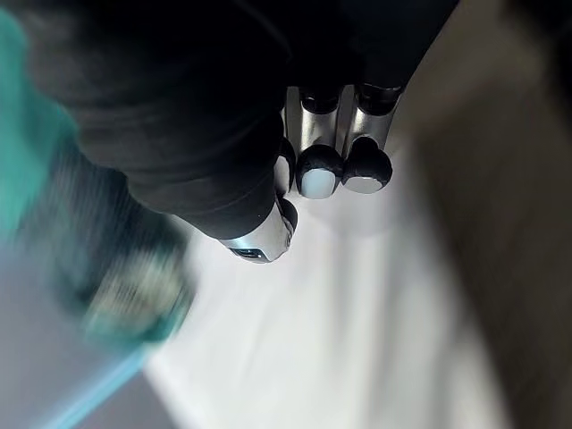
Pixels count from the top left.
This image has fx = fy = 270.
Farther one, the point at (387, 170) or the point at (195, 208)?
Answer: The point at (387, 170).
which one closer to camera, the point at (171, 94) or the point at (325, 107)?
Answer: The point at (171, 94).
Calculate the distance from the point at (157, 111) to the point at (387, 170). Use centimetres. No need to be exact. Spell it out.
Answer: Nine centimetres.
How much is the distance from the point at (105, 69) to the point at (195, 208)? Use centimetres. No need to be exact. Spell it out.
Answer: Three centimetres.
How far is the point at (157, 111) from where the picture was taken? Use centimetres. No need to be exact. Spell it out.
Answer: Five centimetres.
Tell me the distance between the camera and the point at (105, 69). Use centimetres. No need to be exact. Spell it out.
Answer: Four centimetres.
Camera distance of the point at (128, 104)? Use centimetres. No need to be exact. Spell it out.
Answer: Four centimetres.
